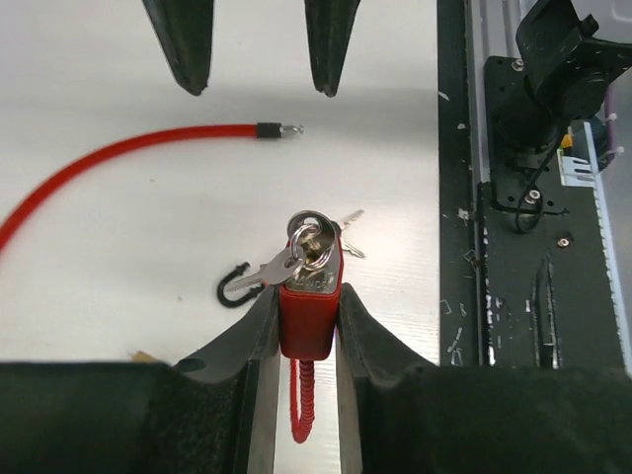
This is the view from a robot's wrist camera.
How far away from the viewer does the spot at pixel (240, 249) sit (centimetres)? Leave out the unit. -> 36.6
Please tell me the depth of the spot at pixel (137, 212) as seen from the camera. Give it in centimetres. Leave out the unit. -> 37.7
Find the distance between the spot at pixel (253, 360) and the camera. Give it in centimetres. Leave out the unit. -> 7.7
Estimate depth: the spot at pixel (182, 382). Give it in centimetres. Leave out the unit. -> 4.1
How far is the spot at pixel (240, 249) away from the spot at pixel (369, 444) (centimetres)? Leave out the unit. -> 31.5
